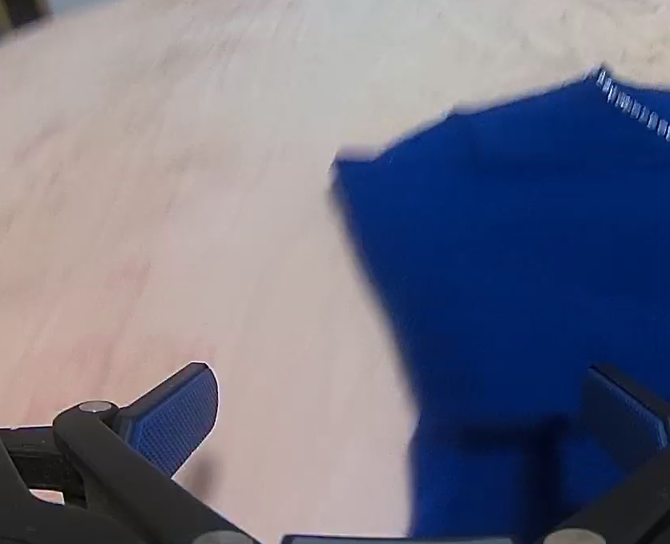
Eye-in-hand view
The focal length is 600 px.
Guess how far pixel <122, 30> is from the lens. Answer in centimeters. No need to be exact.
53 cm

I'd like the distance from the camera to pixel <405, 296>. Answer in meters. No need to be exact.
0.23 m

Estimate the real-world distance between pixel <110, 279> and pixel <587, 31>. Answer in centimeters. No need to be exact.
34 cm

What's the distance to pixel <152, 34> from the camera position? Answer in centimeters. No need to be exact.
50 cm

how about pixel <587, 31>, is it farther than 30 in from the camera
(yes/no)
No

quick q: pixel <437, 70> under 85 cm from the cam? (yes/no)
Yes

